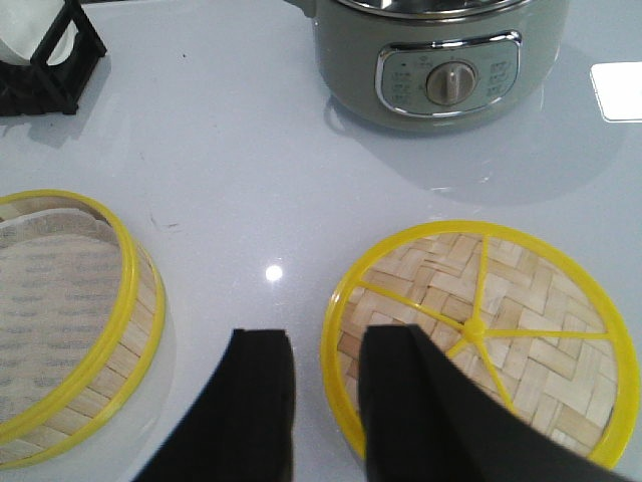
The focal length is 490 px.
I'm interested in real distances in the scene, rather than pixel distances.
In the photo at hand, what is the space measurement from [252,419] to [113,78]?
64.0 centimetres

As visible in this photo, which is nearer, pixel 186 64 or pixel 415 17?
pixel 415 17

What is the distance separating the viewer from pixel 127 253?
1.284 ft

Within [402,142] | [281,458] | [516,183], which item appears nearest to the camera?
[281,458]

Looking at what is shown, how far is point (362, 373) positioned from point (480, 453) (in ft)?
0.119

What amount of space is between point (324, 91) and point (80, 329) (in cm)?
34.9

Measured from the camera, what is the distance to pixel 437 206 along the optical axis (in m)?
0.456

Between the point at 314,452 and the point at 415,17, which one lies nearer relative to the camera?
the point at 314,452

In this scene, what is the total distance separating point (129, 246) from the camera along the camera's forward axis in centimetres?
39.6

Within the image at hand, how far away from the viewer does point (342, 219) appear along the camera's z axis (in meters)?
0.462

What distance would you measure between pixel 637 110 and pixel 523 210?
0.168 meters

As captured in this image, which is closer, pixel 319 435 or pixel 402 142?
pixel 319 435

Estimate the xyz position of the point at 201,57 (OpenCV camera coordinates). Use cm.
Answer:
(-14.7, -21.7, 62.8)

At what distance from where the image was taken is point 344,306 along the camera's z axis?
1.277ft

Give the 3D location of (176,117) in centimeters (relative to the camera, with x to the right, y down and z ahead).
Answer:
(-16.3, -12.8, 57.2)

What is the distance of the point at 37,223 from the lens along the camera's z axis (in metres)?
0.457

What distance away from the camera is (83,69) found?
0.623m

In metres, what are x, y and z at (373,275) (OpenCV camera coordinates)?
(0.045, 0.037, 0.398)

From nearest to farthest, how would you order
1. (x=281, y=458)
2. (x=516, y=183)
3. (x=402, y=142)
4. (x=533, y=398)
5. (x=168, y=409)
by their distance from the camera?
(x=281, y=458), (x=533, y=398), (x=168, y=409), (x=516, y=183), (x=402, y=142)

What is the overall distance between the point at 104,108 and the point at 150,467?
602 mm

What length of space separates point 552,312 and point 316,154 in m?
0.268

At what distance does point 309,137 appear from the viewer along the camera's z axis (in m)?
0.527

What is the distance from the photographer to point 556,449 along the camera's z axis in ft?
0.226
